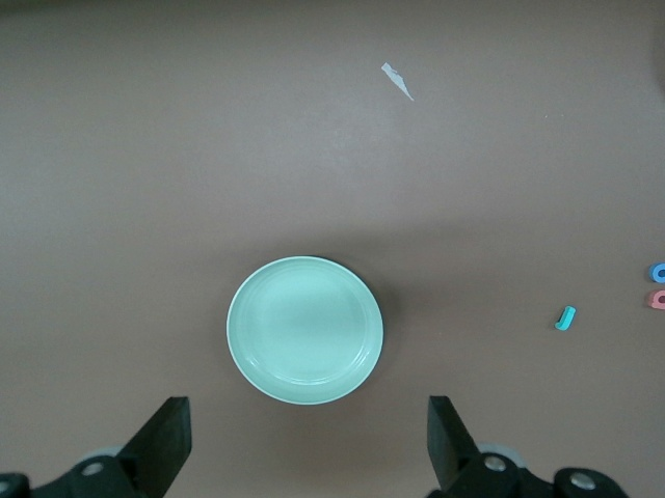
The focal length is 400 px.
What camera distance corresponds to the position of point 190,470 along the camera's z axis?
57.8 centimetres

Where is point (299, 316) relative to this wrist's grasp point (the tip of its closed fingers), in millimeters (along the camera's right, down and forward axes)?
(-37, 21, 362)

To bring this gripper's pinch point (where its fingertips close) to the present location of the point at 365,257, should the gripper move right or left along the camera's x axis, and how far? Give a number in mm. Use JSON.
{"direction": "right", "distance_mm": 48}

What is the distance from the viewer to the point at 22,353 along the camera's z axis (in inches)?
21.86

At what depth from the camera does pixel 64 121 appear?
19.60 inches

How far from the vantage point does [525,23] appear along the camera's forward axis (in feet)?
1.512

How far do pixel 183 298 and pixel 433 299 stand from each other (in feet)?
1.080

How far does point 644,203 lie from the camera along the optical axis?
490 mm

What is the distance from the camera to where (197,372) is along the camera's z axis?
1.807 feet

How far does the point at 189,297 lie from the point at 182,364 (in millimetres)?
97

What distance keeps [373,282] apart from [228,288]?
0.190m

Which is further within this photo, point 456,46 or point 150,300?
point 150,300

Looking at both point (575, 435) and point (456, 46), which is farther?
point (575, 435)

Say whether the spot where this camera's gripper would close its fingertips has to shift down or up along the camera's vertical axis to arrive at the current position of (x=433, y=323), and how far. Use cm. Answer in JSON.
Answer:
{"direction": "down", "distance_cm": 2.9}

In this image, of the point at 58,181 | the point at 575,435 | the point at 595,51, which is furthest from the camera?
the point at 575,435

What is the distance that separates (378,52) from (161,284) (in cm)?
40.0

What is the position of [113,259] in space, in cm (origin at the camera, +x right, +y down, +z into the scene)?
(-29.2, 0.8, 52.7)

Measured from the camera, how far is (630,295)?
1.675ft

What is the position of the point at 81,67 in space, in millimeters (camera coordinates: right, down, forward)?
(-310, -226, 486)

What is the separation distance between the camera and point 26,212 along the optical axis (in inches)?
20.46

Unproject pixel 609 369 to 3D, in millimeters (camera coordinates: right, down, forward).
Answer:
(363, 155, 529)

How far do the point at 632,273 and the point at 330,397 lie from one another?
41.5 centimetres

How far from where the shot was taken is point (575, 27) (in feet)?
1.507

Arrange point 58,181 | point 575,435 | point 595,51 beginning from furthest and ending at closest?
point 575,435, point 58,181, point 595,51

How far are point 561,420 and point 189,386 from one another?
0.512m

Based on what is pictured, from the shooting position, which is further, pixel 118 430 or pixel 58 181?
pixel 118 430

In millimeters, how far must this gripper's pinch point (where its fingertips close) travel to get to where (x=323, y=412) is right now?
420
